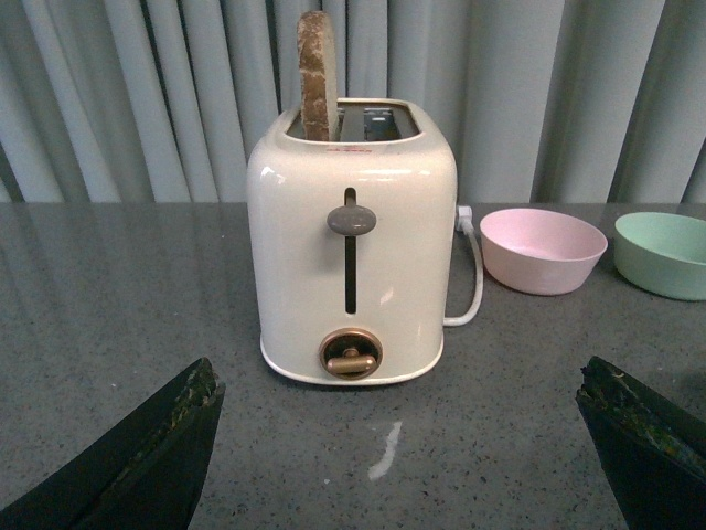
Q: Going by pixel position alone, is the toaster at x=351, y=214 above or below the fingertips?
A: Above.
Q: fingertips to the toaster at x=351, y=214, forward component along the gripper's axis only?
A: 0.119 metres.
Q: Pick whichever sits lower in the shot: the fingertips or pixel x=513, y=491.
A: Pixel x=513, y=491.
